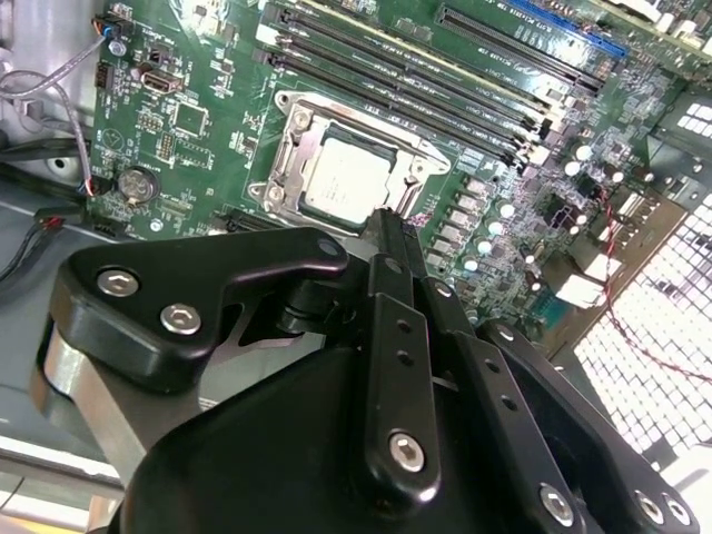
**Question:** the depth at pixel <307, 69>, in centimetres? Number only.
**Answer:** 22.4

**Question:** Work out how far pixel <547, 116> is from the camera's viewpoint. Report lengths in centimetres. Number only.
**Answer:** 21.2

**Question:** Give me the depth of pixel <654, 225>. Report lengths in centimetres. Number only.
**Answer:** 23.7

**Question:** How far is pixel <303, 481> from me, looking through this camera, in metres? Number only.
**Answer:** 0.061

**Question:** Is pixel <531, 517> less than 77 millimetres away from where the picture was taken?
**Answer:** Yes.

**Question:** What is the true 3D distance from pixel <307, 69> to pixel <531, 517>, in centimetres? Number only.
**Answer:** 21.7

